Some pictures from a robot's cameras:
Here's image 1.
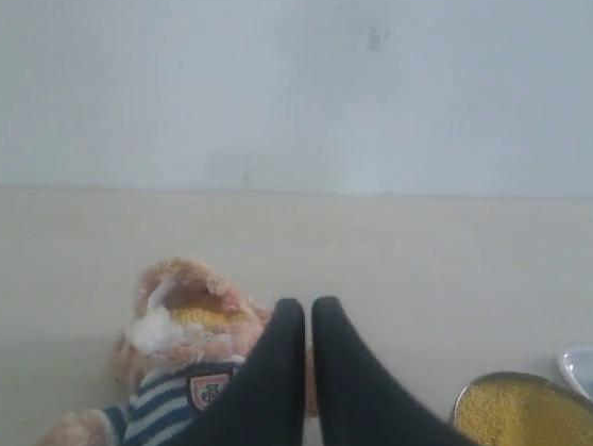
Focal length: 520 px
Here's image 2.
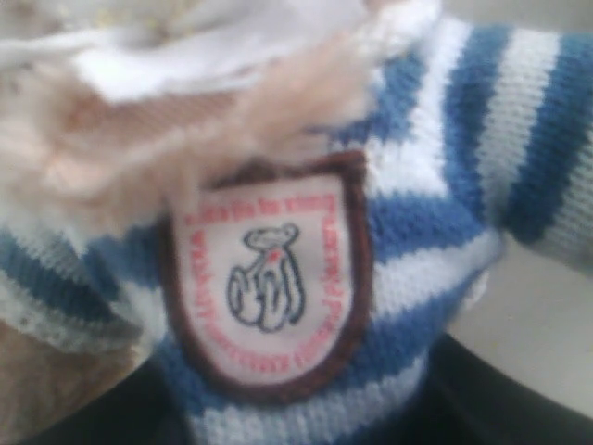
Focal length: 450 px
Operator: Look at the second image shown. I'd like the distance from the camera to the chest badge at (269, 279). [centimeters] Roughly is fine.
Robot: around 6 centimetres
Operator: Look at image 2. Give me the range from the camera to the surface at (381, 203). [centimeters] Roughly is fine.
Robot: around 6 centimetres
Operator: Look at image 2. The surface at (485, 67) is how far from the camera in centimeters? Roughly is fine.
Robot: around 7 centimetres
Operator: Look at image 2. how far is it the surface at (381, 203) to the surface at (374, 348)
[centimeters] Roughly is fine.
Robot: around 2 centimetres
